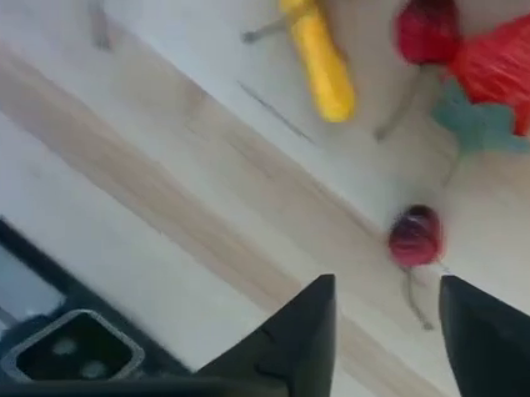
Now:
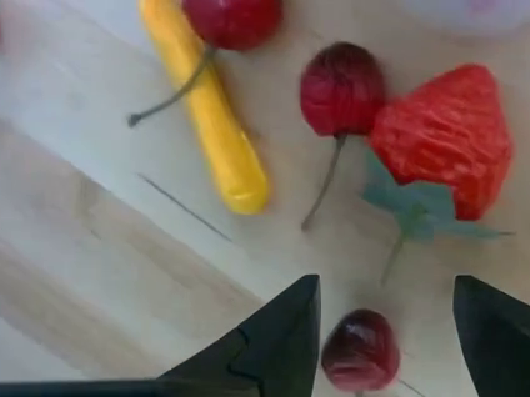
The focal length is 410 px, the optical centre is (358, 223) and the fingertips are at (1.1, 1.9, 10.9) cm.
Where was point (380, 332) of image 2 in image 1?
[434, 222]
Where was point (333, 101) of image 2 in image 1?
[423, 36]
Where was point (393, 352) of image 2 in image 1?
[442, 238]
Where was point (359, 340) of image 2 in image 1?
[419, 226]
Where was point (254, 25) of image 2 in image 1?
out of view
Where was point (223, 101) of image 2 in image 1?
[326, 28]
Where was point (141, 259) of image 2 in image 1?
[236, 155]
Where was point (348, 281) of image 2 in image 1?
[410, 182]
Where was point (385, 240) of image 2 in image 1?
[443, 152]
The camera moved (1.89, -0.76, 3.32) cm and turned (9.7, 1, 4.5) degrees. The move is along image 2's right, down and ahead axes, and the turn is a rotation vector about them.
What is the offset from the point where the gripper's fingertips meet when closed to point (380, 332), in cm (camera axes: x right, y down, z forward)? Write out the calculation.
In image 1: (434, 222)
Lens distortion: small
With the camera's turn undone = (434, 222) rotated by (-9.7, -1, -4.5) degrees = (430, 286)
Shift in x = 430 - 380 = 50 px
Pixels from centre = 430 - 358 = 72 px
Depth = (focal length * move right - pixels from centre * move ahead) / shift = (410 * 1.89 - 72 * 3.32) / 50 = (774.9 - 239.04) / 50 = 535.86 / 50 = 10.7 cm
Right of the camera = (x - centre x) * depth / focal length = (380 - 358) * 10.7 / 410 = 0.6 cm
Down from the camera = (y - centre y) * depth / focal length = (332 - 223) * 10.7 / 410 = 2.8 cm
From the fingertips = (right, down, depth) - fingertips = (0.6, 2.8, 10.7) - (1.1, 1.9, 10.9) = (-0.5, 0.9, -0.2) cm
Between the fingers? yes
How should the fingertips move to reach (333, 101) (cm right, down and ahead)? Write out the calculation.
In image 1: (423, 36)
Lens distortion: small
With the camera's turn undone = (423, 36) rotated by (-9.7, -1, -4.5) degrees = (401, 111)
Shift in x = 401 - 333 = 68 px
Pixels from centre = 401 - 358 = 43 px
Depth = (focal length * move right - pixels from centre * move ahead) / shift = (410 * 1.89 - 43 * 3.32) / 68 = (774.9 - 142.76) / 68 = 632.14 / 68 = 9.3 cm
Right of the camera = (x - centre x) * depth / focal length = (333 - 358) * 9.3 / 410 = -0.6 cm
Down from the camera = (y - centre y) * depth / focal length = (101 - 223) * 9.3 / 410 = -2.8 cm
From the fingertips = (right, down, depth) - fingertips = (-0.6, -2.8, 9.3) - (1.1, 1.9, 10.9) = (-1.7, -4.7, -1.6) cm
Between the fingers? no
